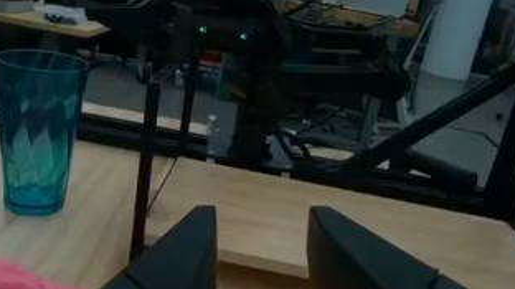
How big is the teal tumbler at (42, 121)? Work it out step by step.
Actual size ≈ 16.6 cm
Edge pixels: (42, 52), (42, 215)
Apparent size = 215 - 52 = 163 px
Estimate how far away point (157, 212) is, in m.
0.507
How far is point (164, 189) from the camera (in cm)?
56.0
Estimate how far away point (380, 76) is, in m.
0.767
